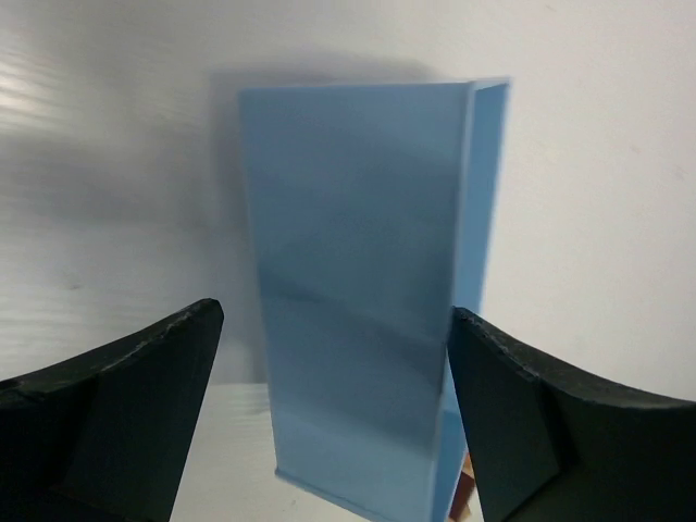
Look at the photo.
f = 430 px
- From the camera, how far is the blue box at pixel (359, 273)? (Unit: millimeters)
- The depth is 136 millimeters.
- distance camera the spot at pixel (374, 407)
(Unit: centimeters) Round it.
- Roughly 15 centimeters.
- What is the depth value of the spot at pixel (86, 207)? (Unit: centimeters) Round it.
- It's 15 centimeters away.
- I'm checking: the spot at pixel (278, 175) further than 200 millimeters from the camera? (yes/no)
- no
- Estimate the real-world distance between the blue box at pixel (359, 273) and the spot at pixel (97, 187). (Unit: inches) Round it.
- My estimate is 4 inches.
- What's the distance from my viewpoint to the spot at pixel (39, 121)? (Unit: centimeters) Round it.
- About 14 centimeters.
